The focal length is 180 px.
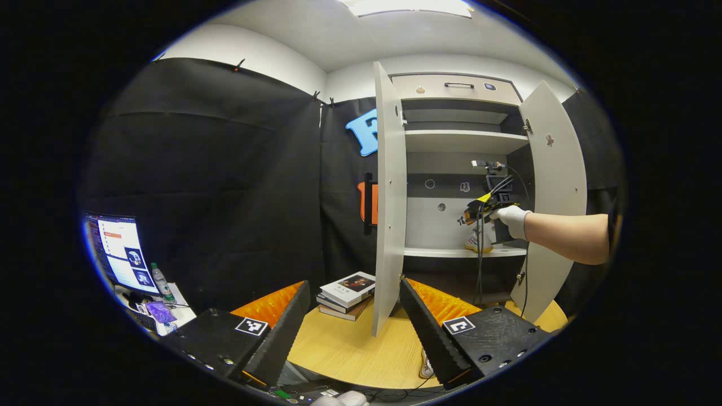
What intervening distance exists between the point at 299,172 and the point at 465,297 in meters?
1.008

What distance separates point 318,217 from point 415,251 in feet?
2.228

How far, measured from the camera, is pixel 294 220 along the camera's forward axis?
34.55 inches

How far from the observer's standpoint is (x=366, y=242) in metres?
1.006

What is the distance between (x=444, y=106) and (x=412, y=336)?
97.0 centimetres

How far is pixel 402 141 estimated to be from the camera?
0.476 m

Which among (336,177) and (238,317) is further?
(336,177)

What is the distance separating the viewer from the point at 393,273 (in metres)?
0.427

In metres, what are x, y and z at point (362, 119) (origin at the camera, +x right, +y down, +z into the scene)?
(0.020, -0.615, 1.024)

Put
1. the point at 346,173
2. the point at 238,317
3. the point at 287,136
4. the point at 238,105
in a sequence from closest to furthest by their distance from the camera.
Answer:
the point at 238,317, the point at 238,105, the point at 287,136, the point at 346,173

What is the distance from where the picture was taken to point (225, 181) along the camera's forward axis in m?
0.561

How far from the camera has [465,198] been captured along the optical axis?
67.2 centimetres

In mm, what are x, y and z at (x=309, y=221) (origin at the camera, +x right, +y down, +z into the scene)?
(-283, 108, 979)

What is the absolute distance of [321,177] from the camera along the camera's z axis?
42.61 inches

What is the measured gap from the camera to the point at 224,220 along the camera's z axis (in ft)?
1.849

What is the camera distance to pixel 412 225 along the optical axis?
0.745 m

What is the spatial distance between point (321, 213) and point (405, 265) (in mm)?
611

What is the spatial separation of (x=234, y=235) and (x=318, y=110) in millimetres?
1027

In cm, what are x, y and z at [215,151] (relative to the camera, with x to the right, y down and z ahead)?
(-56.3, -23.6, 50.4)

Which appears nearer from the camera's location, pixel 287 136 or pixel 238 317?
pixel 238 317

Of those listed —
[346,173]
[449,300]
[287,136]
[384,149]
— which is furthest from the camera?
[346,173]

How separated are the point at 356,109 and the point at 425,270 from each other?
1158 millimetres

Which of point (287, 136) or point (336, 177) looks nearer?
point (287, 136)
